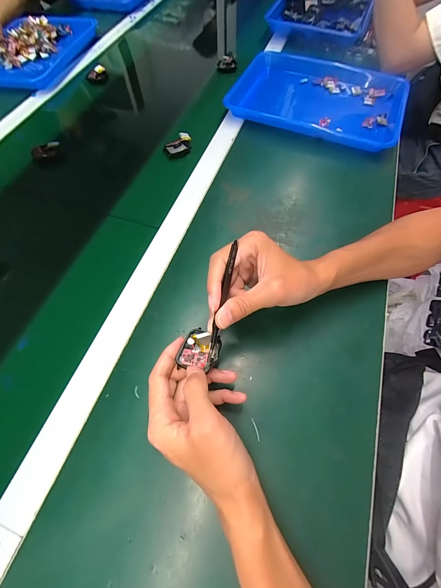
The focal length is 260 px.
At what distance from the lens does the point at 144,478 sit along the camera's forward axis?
0.264m

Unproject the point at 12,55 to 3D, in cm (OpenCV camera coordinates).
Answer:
(-51.3, -58.8, 64.9)

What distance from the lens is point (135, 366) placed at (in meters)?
0.313

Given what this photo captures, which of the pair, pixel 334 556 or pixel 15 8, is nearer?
pixel 334 556

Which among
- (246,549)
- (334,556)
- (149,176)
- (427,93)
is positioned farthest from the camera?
(427,93)

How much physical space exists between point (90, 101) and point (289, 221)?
3.620ft

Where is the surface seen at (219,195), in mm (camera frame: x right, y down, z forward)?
(-1, -164, 438)

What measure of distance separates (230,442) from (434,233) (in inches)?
13.51

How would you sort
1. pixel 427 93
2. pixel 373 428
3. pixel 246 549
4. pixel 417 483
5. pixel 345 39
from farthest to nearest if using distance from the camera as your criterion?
pixel 427 93 > pixel 345 39 > pixel 417 483 > pixel 373 428 > pixel 246 549

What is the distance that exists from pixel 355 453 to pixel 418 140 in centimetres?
83.3

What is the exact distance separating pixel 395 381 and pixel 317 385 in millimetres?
183

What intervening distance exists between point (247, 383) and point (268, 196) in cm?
30.2

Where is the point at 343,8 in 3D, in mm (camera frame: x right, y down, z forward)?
(332, -771, 711)

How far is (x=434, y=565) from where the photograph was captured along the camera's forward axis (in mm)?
299

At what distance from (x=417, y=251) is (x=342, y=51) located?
2.052 feet

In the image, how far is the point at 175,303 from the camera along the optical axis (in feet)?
1.137

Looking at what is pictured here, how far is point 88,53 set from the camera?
2.280 feet

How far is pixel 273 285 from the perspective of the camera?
0.803 feet

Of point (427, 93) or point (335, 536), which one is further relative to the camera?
point (427, 93)

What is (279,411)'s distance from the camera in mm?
290

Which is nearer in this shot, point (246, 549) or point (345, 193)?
point (246, 549)

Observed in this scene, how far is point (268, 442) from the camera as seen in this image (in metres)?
0.278

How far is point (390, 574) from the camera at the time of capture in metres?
0.300
